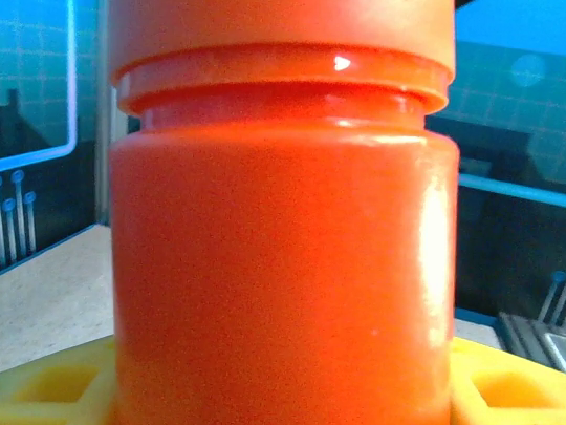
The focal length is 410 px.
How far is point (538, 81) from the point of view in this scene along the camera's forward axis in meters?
0.57

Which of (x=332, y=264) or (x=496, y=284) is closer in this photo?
(x=332, y=264)

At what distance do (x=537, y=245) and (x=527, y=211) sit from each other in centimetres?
5.6

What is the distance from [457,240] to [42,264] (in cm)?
64.6

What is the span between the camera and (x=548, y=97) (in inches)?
22.49

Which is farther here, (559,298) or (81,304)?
(559,298)

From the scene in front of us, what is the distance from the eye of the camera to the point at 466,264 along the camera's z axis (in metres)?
0.67

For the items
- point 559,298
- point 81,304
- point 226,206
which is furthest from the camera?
point 559,298

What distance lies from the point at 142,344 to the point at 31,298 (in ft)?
1.90

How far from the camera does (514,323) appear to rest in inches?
25.69

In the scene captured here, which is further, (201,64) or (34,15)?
(34,15)

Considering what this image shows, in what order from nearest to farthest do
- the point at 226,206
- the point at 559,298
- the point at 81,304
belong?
the point at 226,206
the point at 81,304
the point at 559,298

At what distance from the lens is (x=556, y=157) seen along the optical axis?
23.32 inches

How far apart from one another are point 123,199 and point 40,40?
0.65 m

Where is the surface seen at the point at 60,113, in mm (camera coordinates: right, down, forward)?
(-356, -157, 636)

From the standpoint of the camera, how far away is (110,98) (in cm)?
70.7

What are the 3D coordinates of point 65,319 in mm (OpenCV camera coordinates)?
(-271, 133, 506)

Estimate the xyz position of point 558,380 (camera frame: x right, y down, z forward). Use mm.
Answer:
(44, 27, 66)

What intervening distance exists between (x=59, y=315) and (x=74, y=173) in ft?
0.94

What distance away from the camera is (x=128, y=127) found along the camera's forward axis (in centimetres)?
74.2

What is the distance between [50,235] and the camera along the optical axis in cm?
68.3

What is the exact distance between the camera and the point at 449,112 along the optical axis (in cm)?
60.8
